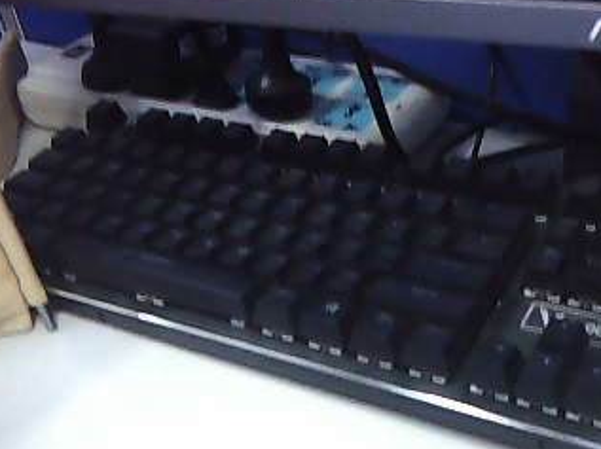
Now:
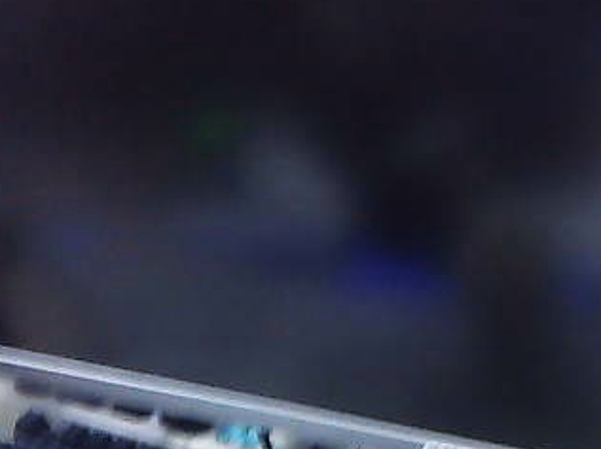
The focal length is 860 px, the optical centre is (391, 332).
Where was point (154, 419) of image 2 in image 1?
[243, 106]
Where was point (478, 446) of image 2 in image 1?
out of view
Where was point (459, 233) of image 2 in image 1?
out of view
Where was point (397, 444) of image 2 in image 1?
[560, 21]
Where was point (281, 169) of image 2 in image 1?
out of view
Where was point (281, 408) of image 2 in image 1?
out of view
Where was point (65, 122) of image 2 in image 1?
out of view
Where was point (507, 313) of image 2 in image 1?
out of view
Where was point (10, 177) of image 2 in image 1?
out of view
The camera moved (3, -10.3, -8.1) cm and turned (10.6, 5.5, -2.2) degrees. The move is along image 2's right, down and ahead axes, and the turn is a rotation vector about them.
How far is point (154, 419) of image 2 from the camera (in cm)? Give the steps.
In image 1: (243, 106)
Lens distortion: small
With the camera's turn undone = (243, 106) rotated by (-10.6, -5.5, 2.2) degrees = (168, 260)
Shift in y = 260 - 419 = -159 px
Pixels from centre = 260 - 332 = -72 px
Depth = (focal length * move down - pixels from centre * move ahead) / shift = (860 * (-10.3) - (-72) * (-8.1)) / (-159) = (-8858 - 583.2) / (-159) = -9441.2 / (-159) = 59.4 cm
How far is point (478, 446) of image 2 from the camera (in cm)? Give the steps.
In image 1: out of view, so can't triangulate
Estimated depth: about 39.5 cm
